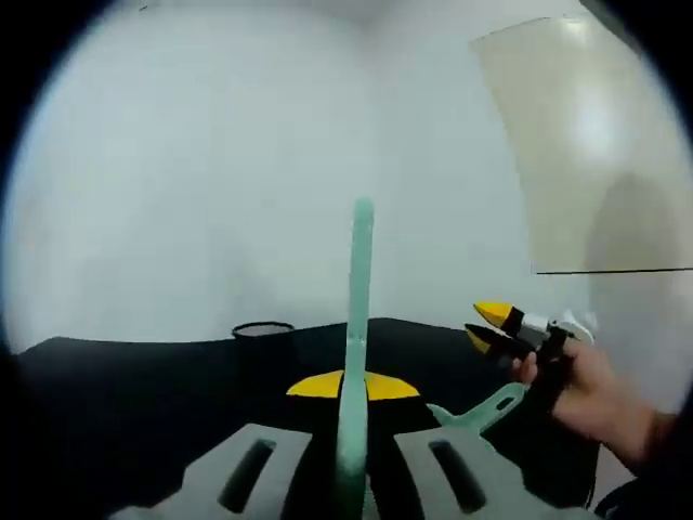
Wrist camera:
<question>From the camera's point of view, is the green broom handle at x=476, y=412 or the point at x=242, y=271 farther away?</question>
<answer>point at x=242, y=271</answer>
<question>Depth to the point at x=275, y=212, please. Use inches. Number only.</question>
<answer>24.2</answer>
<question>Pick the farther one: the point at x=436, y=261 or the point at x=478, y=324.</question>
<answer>point at x=436, y=261</answer>
